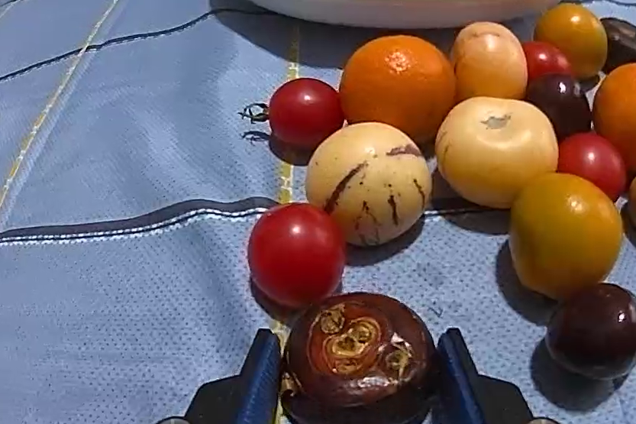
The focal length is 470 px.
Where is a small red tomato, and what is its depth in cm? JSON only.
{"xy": [297, 249], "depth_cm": 12.9}
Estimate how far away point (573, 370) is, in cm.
11.2
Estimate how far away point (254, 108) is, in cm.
20.8
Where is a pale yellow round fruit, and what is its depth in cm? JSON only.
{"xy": [369, 176], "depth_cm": 13.9}
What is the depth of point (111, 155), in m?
0.199
